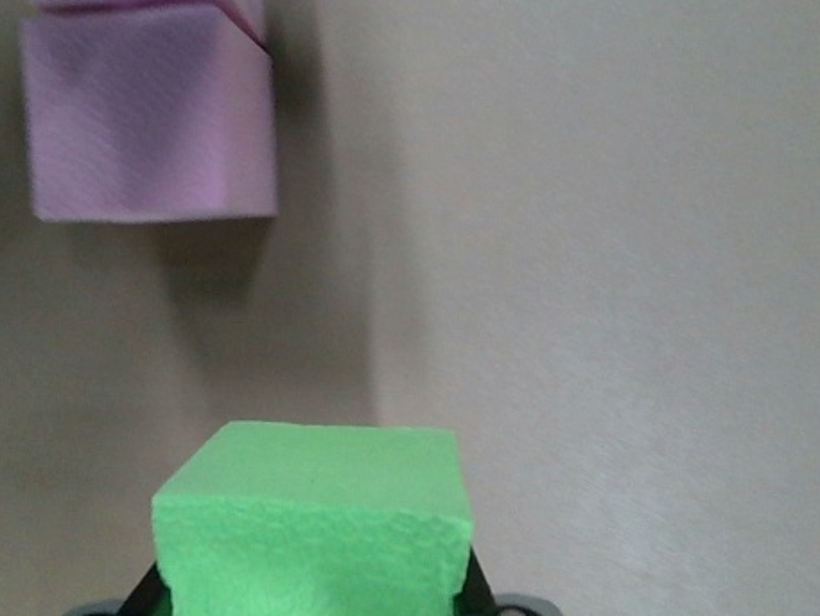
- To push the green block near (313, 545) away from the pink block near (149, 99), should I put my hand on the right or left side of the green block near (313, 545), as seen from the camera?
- left
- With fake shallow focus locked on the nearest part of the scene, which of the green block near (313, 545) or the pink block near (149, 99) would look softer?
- the pink block
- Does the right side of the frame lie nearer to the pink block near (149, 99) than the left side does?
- no
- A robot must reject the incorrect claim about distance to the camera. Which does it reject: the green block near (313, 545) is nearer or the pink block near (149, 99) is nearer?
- the pink block is nearer
